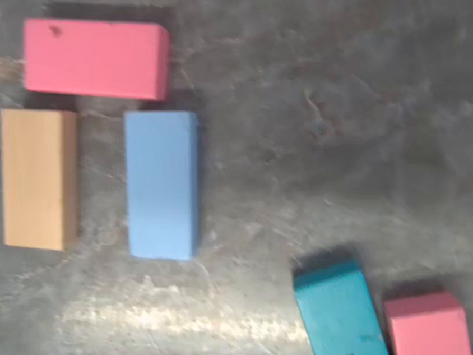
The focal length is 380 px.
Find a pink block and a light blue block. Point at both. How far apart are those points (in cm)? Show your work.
Pink block: at (83, 58), depth ≈ 16.2 cm
Light blue block: at (161, 133), depth ≈ 16.2 cm
Difference across the image ≈ 4.5 cm
Depth difference = 16.2 - 16.2 = 0.0 cm
Distance = √(difference across the image² + depth difference²) = √(4.5² + 0.0²) = 4.5 cm
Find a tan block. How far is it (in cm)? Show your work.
Location: (38, 135)
Edges: (38, 110), (39, 248)
Apparent size = √((39 - 38)² + (248 - 110)²) = 138 px
Actual size ≈ 5.9 cm
Distance from the camera = focal length · actual size / apparent size = 380 · 5.9 / 138 = 16.2 cm
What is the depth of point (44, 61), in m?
0.17
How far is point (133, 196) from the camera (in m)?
0.17
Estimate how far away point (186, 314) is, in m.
0.19
